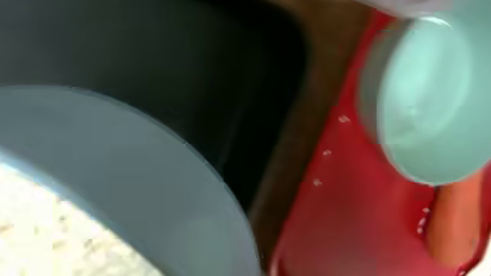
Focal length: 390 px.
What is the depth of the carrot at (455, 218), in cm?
30.2
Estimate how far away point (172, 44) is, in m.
0.210
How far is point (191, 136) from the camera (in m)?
0.233
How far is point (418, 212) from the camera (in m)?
0.322
